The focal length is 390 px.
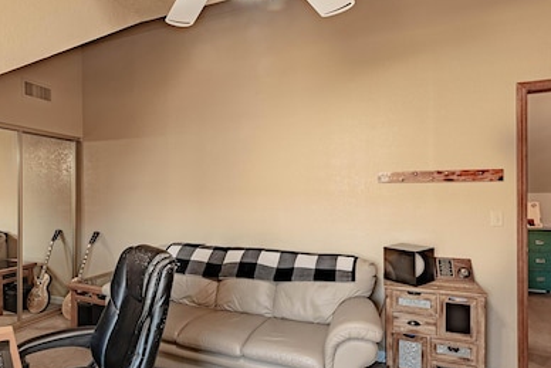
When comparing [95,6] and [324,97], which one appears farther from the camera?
[324,97]

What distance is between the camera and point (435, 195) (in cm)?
312

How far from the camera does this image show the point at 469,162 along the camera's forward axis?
9.95 ft

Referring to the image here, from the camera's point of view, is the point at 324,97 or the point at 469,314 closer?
the point at 469,314

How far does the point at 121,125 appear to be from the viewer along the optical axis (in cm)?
416

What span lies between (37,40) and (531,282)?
5941mm

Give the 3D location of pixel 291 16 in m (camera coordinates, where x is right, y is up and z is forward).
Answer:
(0.13, 1.49, 3.43)

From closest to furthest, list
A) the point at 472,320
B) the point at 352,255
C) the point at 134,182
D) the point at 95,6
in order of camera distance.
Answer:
the point at 95,6 < the point at 472,320 < the point at 352,255 < the point at 134,182

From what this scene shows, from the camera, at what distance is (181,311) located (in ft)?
10.1

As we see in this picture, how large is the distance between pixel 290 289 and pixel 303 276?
0.46 feet

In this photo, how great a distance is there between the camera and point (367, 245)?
3299mm

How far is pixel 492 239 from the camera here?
3.02 m

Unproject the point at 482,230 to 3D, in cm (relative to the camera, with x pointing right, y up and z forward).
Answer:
(146, -32, 304)

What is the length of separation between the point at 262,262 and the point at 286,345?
0.88m

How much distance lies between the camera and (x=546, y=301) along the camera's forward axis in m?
5.11

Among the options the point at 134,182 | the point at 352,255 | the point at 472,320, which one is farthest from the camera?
the point at 134,182

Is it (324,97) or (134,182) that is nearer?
(324,97)

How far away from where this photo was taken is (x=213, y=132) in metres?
3.75

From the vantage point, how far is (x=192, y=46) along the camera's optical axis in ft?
12.5

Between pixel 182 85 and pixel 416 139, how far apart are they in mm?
2246

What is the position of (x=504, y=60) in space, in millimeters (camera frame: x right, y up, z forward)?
(1599, 885, 2928)

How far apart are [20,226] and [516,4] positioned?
4665mm

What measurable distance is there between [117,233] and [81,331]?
2.42 metres
